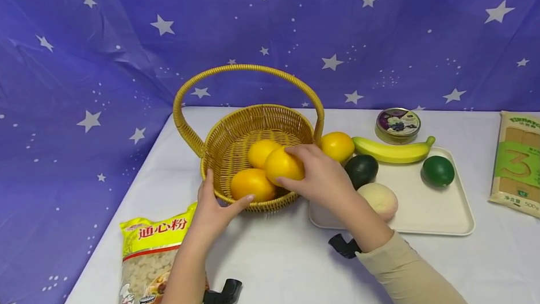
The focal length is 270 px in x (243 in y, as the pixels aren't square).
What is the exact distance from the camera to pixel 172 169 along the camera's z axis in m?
0.629

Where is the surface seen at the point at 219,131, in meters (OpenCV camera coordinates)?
(-0.109, -0.050, 0.606)

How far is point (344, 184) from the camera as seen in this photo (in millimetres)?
374

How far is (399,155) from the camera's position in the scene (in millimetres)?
540

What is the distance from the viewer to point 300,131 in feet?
1.993

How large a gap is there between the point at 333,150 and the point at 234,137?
24.2cm

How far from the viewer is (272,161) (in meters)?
0.472

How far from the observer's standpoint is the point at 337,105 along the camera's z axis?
69.6 cm

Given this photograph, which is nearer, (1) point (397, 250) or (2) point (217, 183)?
(1) point (397, 250)

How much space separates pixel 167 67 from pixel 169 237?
403 mm

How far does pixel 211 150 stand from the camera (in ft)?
1.910

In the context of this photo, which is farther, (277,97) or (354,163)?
(277,97)

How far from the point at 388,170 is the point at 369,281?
24.0cm

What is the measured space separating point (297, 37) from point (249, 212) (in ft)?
1.336

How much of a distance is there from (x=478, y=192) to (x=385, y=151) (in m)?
0.200

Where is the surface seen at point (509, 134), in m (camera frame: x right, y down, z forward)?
(0.539, -0.043, 0.547)

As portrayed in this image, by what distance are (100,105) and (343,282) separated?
0.544 m

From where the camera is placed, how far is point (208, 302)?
41.0cm

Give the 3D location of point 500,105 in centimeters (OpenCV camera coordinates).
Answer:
(58.0, -12.9, 61.4)

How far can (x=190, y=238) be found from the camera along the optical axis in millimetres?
414

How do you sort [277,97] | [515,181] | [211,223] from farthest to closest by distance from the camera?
[277,97] → [515,181] → [211,223]

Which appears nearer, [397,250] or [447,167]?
[397,250]

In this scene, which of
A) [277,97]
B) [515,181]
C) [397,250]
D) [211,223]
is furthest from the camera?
[277,97]
